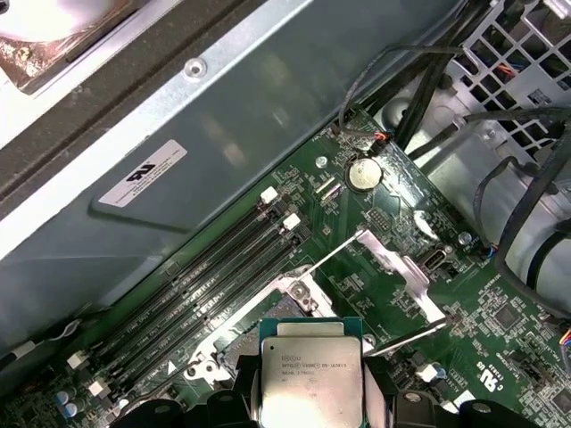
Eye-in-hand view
Q: How far away does pixel column 312, row 256 sit from the point where this was shot?
Options: 35.8 centimeters | 22.0 centimeters
A: 22.0 centimeters
Q: Estimate the depth separation of pixel column 460, row 18 relative to pixel column 183, row 37.
Options: 5.0 centimeters | 3.0 centimeters | 14.1 centimeters | 8.4 centimeters
A: 14.1 centimeters
Q: From this vantage point, how far off is pixel column 48, row 215?
Options: 4.1 centimeters | 7.5 centimeters
A: 7.5 centimeters
Q: Tell me the distance from the viewpoint to pixel column 135, row 113.
Options: 7.6 centimeters | 4.4 centimeters
A: 7.6 centimeters
